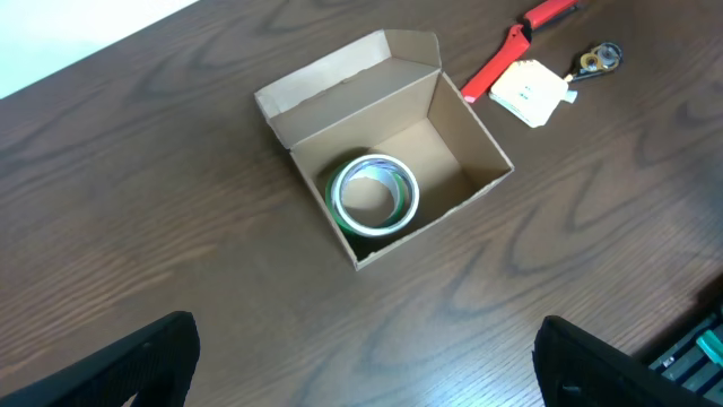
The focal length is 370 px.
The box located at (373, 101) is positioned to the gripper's right.
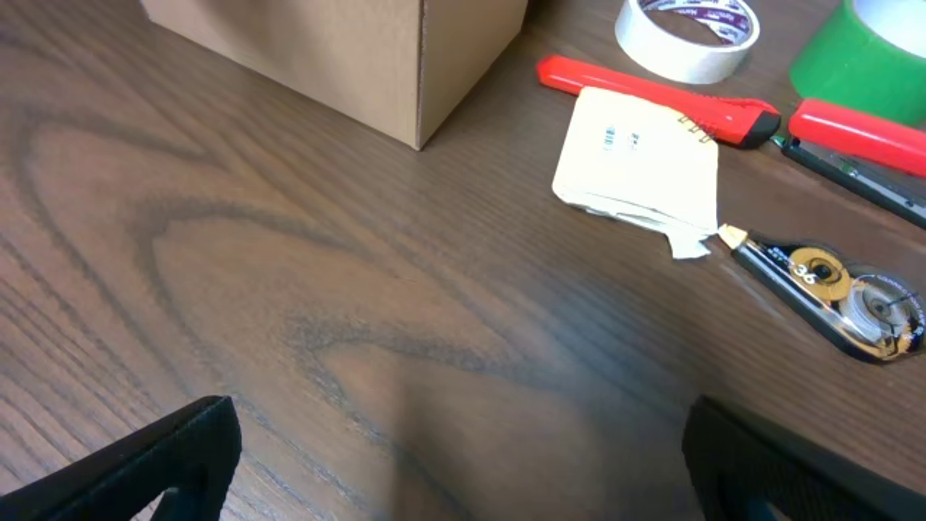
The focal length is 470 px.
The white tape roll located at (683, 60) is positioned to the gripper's right.
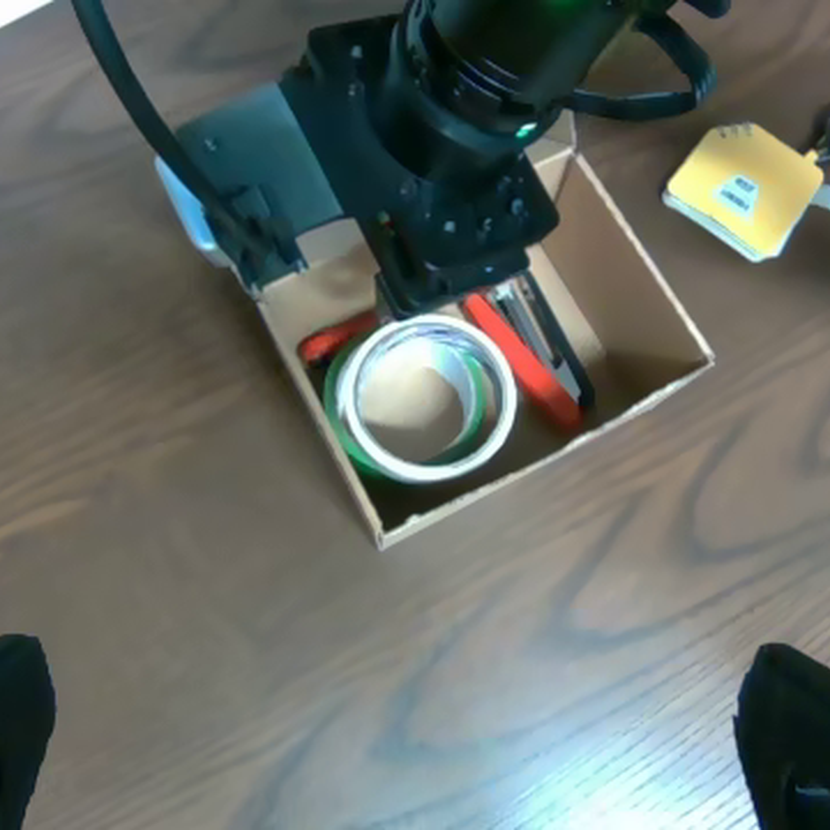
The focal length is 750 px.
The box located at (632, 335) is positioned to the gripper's right.
